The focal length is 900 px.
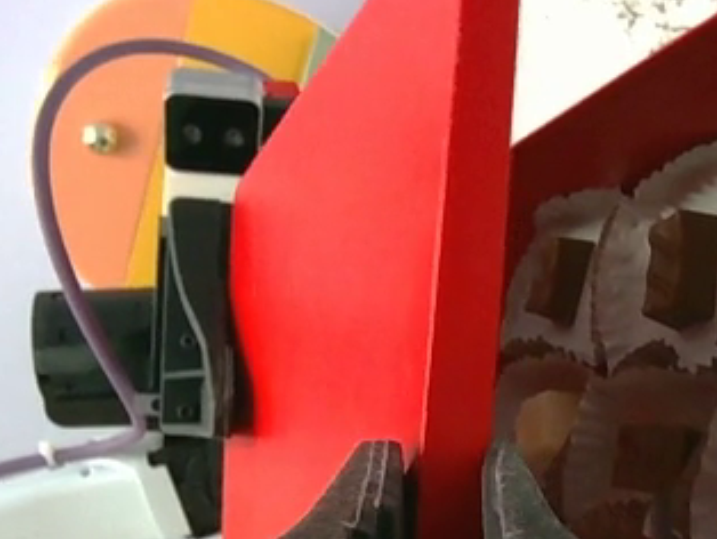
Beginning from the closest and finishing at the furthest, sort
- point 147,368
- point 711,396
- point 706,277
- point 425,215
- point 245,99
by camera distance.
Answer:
point 425,215
point 711,396
point 706,277
point 245,99
point 147,368

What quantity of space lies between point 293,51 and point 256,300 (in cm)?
31.2

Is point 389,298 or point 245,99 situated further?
point 245,99

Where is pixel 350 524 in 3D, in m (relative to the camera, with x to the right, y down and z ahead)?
(-0.001, 0.029, 0.102)

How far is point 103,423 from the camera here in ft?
1.62

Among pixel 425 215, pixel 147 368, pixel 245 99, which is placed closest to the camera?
pixel 425 215

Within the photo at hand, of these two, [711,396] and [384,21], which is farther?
[711,396]

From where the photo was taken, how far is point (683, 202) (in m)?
0.28

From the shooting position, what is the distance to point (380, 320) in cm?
16.5

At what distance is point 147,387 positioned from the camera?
449 mm

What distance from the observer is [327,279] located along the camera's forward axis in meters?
0.21

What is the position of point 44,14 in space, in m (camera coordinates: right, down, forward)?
(-0.239, -0.195, 0.744)

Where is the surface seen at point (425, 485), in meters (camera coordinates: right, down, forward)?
(0.010, 0.032, 0.131)

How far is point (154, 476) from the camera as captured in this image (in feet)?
1.63

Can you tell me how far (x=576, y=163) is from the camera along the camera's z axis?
0.31 metres

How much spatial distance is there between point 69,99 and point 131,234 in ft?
0.30

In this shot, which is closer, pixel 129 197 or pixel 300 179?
pixel 300 179

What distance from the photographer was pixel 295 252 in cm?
25.6

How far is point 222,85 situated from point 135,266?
25.4 centimetres

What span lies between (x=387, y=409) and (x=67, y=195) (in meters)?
0.51

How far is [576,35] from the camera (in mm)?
441

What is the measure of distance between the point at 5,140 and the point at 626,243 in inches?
23.34

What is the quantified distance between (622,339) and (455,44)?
0.624ft
